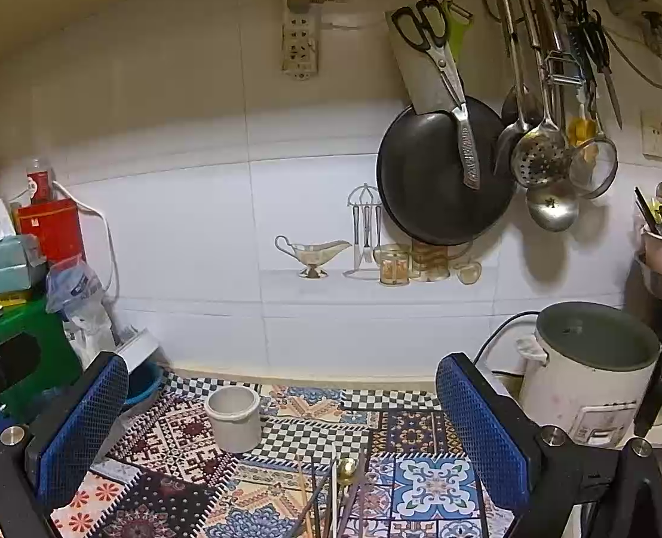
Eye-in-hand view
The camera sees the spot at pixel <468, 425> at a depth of 0.091 metres.
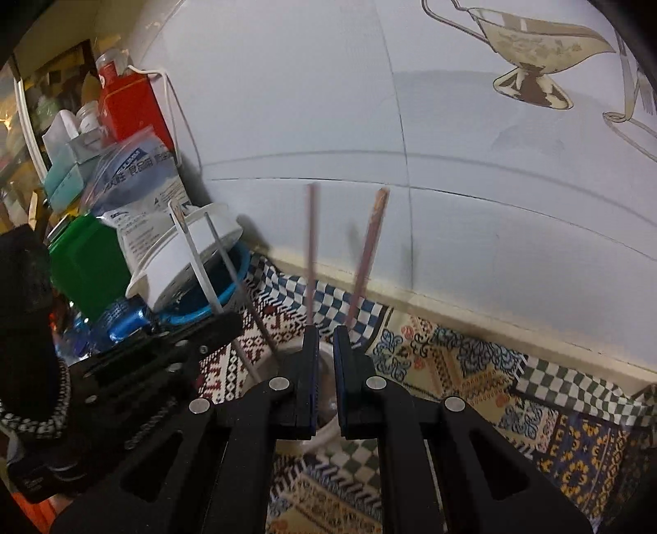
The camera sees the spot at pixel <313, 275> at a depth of 0.353 metres.
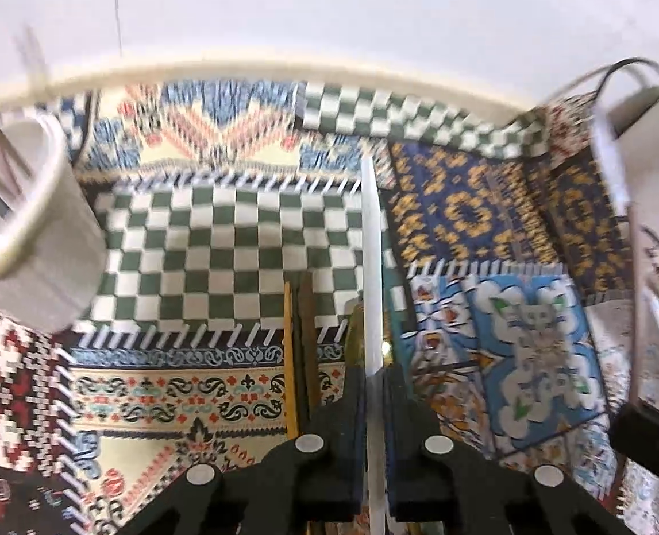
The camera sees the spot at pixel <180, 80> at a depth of 0.234 metres.
